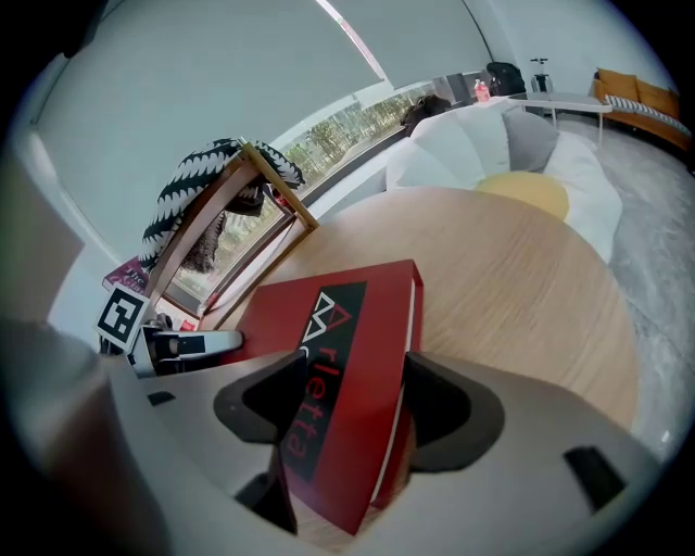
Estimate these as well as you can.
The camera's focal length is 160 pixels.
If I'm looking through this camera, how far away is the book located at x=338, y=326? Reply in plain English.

The depth is 10.2 centimeters.

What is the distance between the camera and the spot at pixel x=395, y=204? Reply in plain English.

24.9 centimeters or so.

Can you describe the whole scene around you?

I'm above a round wooden table, with a red book-like object labelled 'Arletta' between my gripper's fingers. Beyond the table are a white padded seat with cushions, a low window with greenery outside, and an orange-brown sofa in the far corner. A wooden frame with a black and white patterned cloth draped over it stands to the left.

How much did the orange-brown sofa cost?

I can't tell from the photo.

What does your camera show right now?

It shows my gripper over a wooden table with a red book-like object, in a bright room with cushioned seating and a window.

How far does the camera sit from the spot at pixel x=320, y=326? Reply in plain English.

The depth is 10.7 centimeters.

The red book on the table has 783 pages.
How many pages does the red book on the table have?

783 pages.

